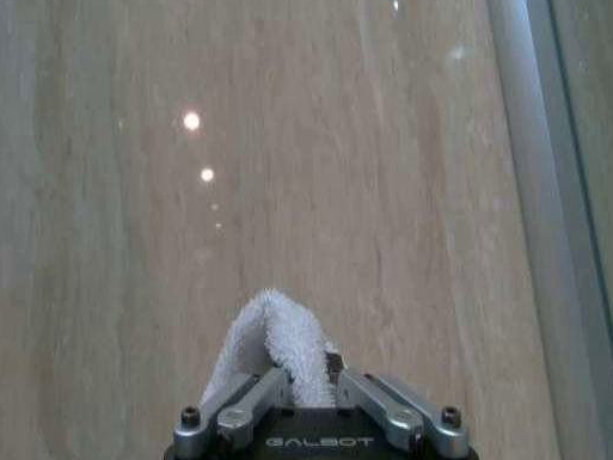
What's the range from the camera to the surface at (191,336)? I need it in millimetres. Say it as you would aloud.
Three hundred nine millimetres
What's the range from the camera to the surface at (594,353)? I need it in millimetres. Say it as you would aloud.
Three hundred seventeen millimetres
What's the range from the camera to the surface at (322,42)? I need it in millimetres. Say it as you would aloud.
Three hundred seventy-one millimetres
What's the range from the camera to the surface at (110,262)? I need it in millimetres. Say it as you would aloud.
Three hundred seven millimetres
